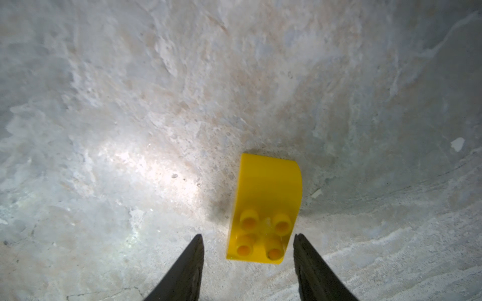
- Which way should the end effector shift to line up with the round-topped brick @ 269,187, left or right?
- Right.
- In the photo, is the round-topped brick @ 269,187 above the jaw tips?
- Yes.
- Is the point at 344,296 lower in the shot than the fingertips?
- Yes.
